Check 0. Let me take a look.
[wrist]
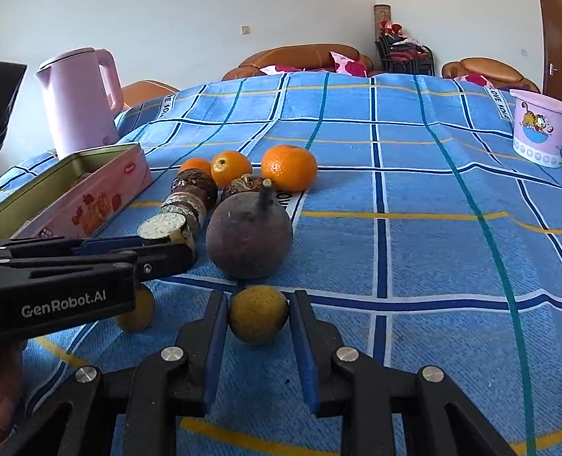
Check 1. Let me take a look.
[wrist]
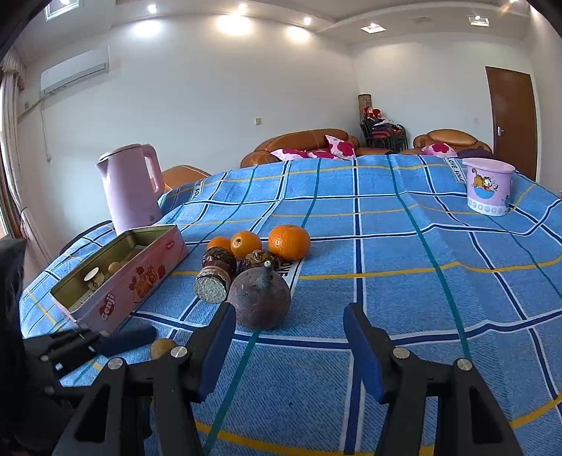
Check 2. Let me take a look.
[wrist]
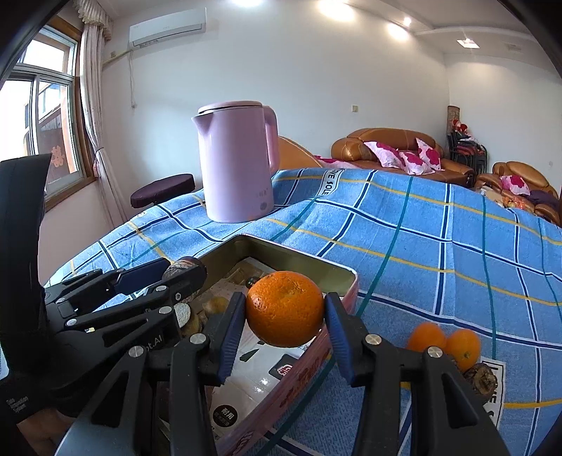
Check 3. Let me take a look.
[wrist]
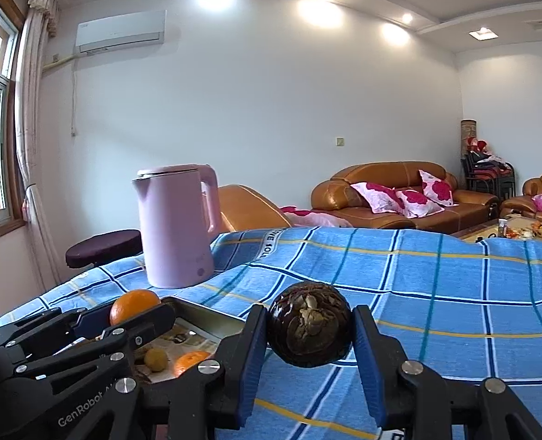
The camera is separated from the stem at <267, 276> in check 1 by 15.8 centimeters.
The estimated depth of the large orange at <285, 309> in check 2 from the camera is 10.2 centimeters.
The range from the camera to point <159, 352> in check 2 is 6.5 centimeters.
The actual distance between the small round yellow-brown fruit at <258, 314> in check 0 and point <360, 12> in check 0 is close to 445.8 centimeters.
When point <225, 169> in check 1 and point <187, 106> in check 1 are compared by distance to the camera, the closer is point <187, 106> in check 1.
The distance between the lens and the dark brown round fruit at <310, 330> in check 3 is 10.0 centimeters.
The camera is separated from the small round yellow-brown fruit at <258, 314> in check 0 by 11.2 centimeters.
